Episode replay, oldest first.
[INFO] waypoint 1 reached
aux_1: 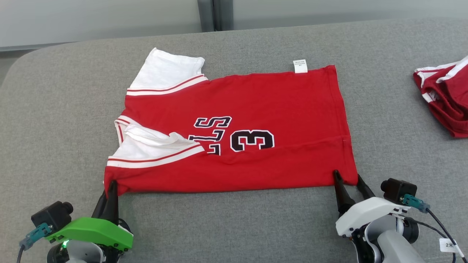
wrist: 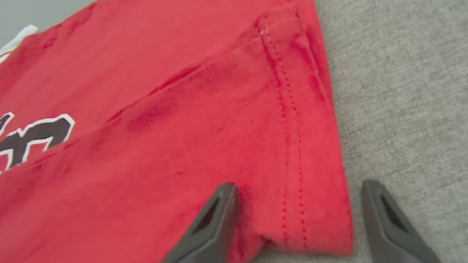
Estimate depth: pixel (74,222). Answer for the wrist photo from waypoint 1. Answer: The distance from the camera to pixel (74,222) comes out to 13.9 cm.
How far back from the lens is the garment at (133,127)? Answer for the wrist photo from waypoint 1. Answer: The garment at (133,127) lies at roughly 15.1 cm from the camera.
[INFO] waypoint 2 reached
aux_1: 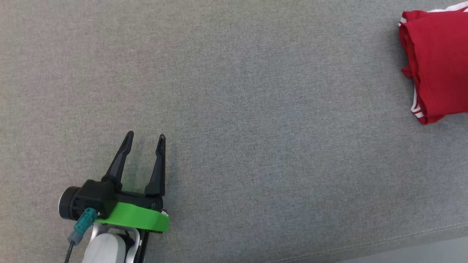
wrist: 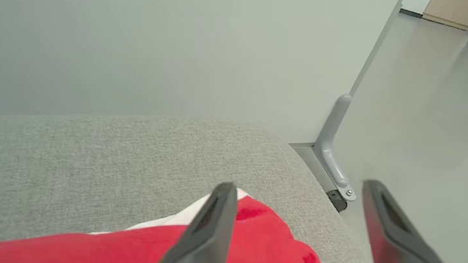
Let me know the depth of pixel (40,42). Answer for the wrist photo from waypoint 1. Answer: Pixel (40,42) appears at a camera distance of 29.9 cm.
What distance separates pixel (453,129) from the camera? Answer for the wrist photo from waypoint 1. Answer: The z-distance from the camera to pixel (453,129) is 8.6 cm.
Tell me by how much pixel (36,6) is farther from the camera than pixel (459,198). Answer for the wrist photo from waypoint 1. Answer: Relative to the camera, pixel (36,6) is deeper than pixel (459,198) by 65.4 cm.
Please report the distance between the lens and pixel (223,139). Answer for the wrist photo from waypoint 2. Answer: Pixel (223,139) appears at a camera distance of 34.4 cm.
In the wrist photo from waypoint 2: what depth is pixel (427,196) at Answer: Looking through the camera, pixel (427,196) is about 100.3 cm away.
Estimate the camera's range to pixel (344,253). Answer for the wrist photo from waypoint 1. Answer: Pixel (344,253) is at a depth of 8.4 cm.
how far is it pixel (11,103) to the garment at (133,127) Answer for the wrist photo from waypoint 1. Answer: Between pixel (11,103) and the garment at (133,127), the distance is 17.4 cm.
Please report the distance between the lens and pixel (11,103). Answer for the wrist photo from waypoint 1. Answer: The distance between the lens and pixel (11,103) is 27.1 cm.
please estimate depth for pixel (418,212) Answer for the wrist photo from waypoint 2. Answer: Pixel (418,212) lies at roughly 93.2 cm from the camera.
